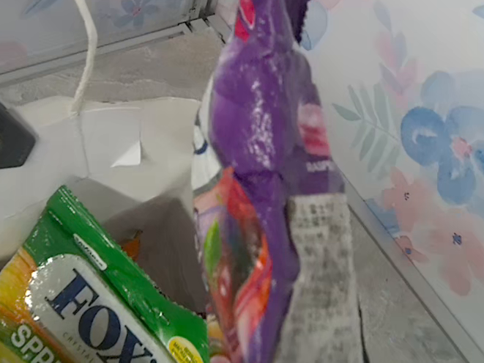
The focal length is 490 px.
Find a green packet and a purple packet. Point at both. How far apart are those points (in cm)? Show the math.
Green packet: pixel (84, 319), depth ≈ 24.3 cm
Purple packet: pixel (289, 292), depth ≈ 8.5 cm
Difference across the image ≈ 11.1 cm
Depth difference = 24.3 - 8.5 = 15.8 cm
Straight-line distance = √(difference across the image² + depth difference²) = √(11.1² + 15.8²) = 19.3 cm
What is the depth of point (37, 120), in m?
0.235
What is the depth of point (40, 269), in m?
0.243
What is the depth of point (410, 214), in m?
0.569
